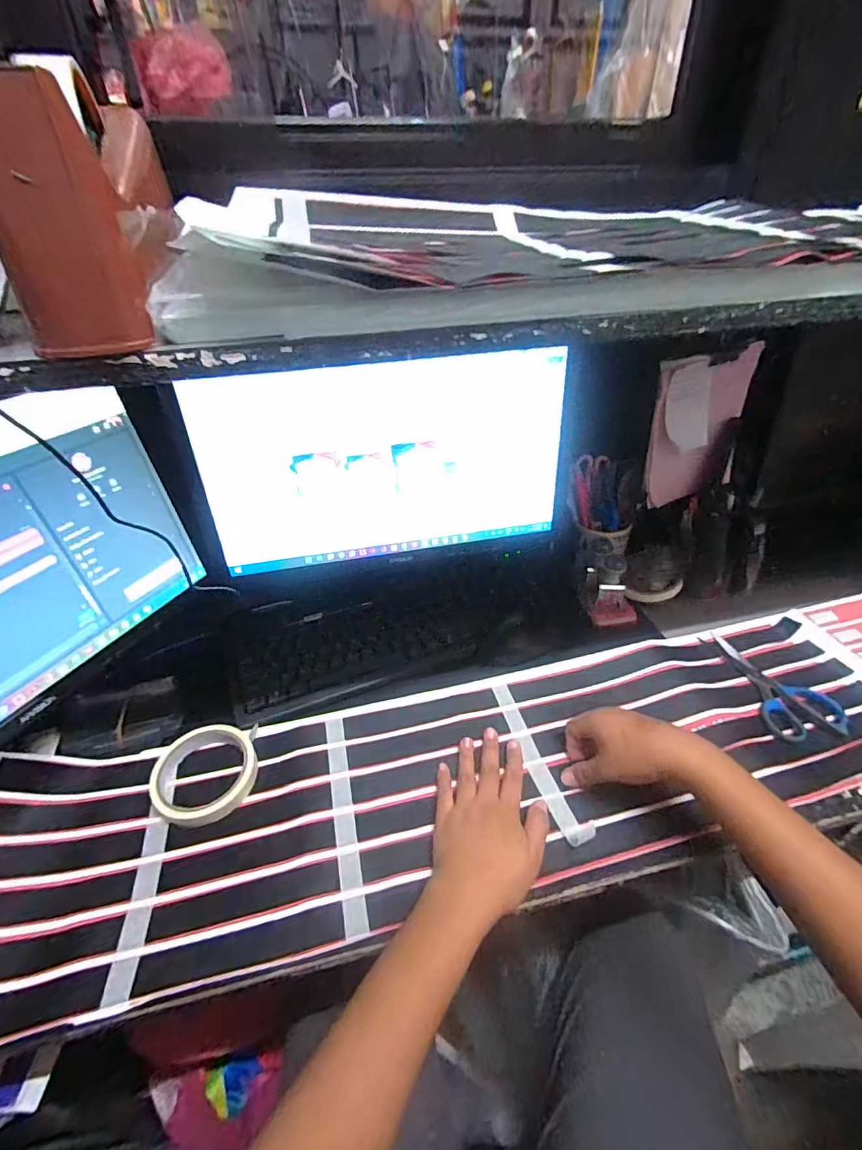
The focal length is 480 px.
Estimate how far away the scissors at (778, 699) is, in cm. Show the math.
Opposite edges: (711, 639), (845, 713)
Actual size across the view ≈ 17.5 cm
Size in the image = √((845 - 711)² + (713 - 639)²) = 153 px
Distance from the camera = focal length · actual size / size in the image = 480 · 17.5 / 153 = 54.9 cm
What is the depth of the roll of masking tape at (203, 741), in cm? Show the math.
Opposite edges: (150, 775), (258, 775)
Actual size across the view ≈ 10.4 cm
Size in the image = 258 - 150 = 108 px
Distance from the camera = focal length · actual size / size in the image = 480 · 10.4 / 108 = 46.2 cm
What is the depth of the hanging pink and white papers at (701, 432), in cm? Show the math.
Opposite edges: (762, 341), (649, 508)
Actual size across the view ≈ 25.0 cm
Size in the image = √((762 - 649)² + (508 - 341)²) = 202 px
Distance from the camera = focal length · actual size / size in the image = 480 · 25.0 / 202 = 59.4 cm
